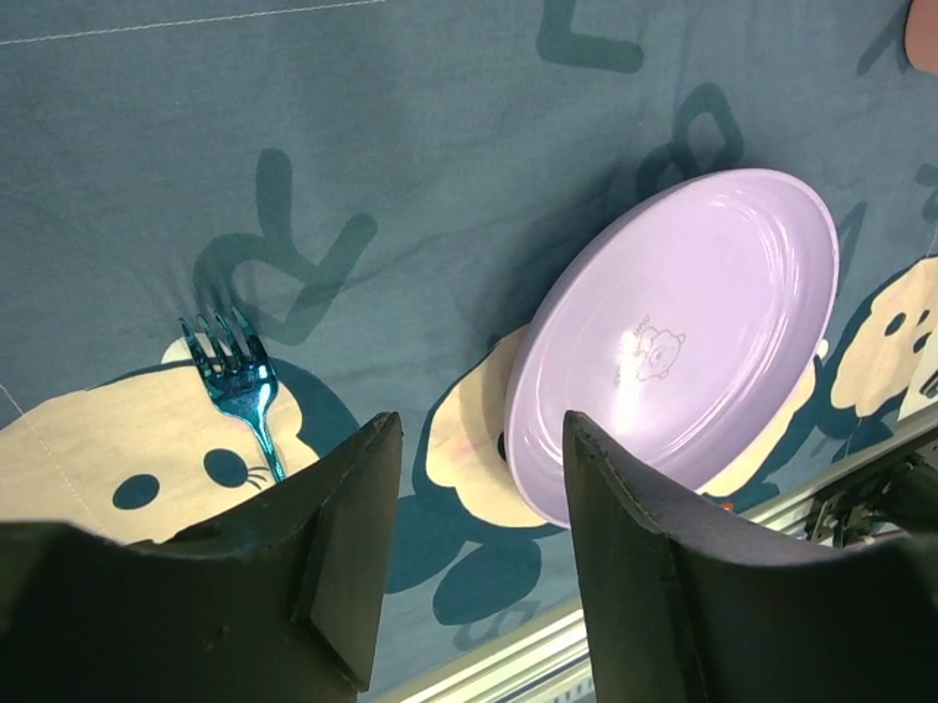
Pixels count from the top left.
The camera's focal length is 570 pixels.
Q1. Say whether the lilac plate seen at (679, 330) is less than 10 inches from the pincer tips. Reply YES or NO.
A1. YES

Q2. How far sideways must you move the gripper to be aligned with the blue fork? Use inches.
A2. 3.4 left

Q3. Along the tool's pointing axis, how far past the tip is the blue fork? Use inches. Leave out the unit.
A3. 1.6

